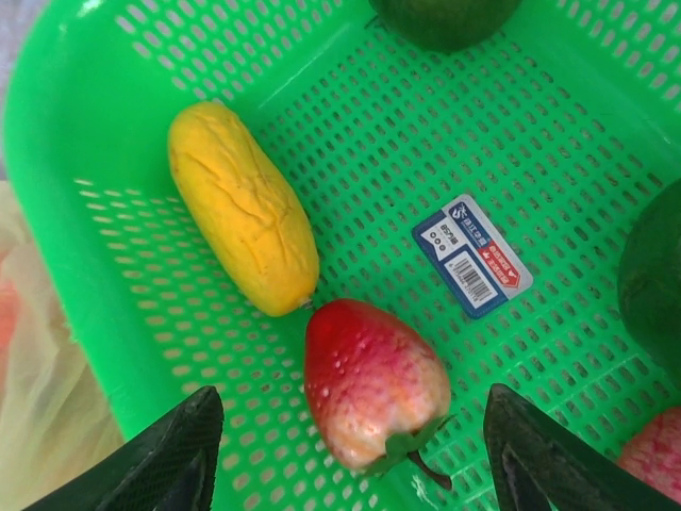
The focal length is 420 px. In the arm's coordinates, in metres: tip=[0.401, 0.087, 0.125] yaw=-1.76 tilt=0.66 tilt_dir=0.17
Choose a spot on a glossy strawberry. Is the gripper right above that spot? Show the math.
Glossy strawberry: pixel (372, 383)
Going straight down, the gripper lands at: (400, 373)
Gap right in the picture ≈ -0.010 m
Gap up in the picture ≈ -0.004 m
Picture right, in the arm's axes = (cos(yaw), sin(yaw)) = (cos(-1.76), sin(-1.76)) = (-0.188, -0.982)
Picture up, in the arm's axes = (-sin(yaw), cos(yaw)) = (0.982, -0.188)
Move = gap right × picture right + gap up × picture up = -0.010 × (-0.188, -0.982) + (-0.004) × (0.982, -0.188) = (-0.002, 0.011) m
Target = tip + move = (0.401, 0.087) + (-0.002, 0.011) = (0.399, 0.098) m
Distance to move = √((-0.002)² + 0.011²) = 0.011 m
Lined up (within 0.02 m)? 0.011 < 0.02, so yes
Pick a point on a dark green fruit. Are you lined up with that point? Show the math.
Dark green fruit: pixel (445, 16)
Going straight down, the gripper lands at: (400, 373)
Gap right in the picture ≈ 0.023 m
Gap up in the picture ≈ 0.156 m
Picture right, in the arm's axes = (cos(yaw), sin(yaw)) = (cos(-1.76), sin(-1.76)) = (-0.188, -0.982)
Picture up, in the arm's axes = (-sin(yaw), cos(yaw)) = (0.982, -0.188)
Move = gap right × picture right + gap up × picture up = 0.023 × (-0.188, -0.982) + 0.156 × (0.982, -0.188) = (0.149, -0.052) m
Target = tip + move = (0.401, 0.087) + (0.149, -0.052) = (0.550, 0.035) m
Distance to move = √(0.149² + (-0.052)²) = 0.158 m
Lined up (within 0.02 m)? 0.158 ≥ 0.02, so no
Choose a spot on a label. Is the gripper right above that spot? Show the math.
Label: pixel (469, 256)
Going straight down, the gripper lands at: (400, 373)
Gap right in the picture ≈ 0.029 m
Gap up in the picture ≈ 0.052 m
Picture right, in the arm's axes = (cos(yaw), sin(yaw)) = (cos(-1.76), sin(-1.76)) = (-0.188, -0.982)
Picture up, in the arm's axes = (-sin(yaw), cos(yaw)) = (0.982, -0.188)
Move = gap right × picture right + gap up × picture up = 0.029 × (-0.188, -0.982) + 0.052 × (0.982, -0.188) = (0.046, -0.038) m
Target = tip + move = (0.401, 0.087) + (0.046, -0.038) = (0.447, 0.049) m
Distance to move = √(0.046² + (-0.038)²) = 0.060 m
Lined up (within 0.02 m)? 0.060 ≥ 0.02, so no
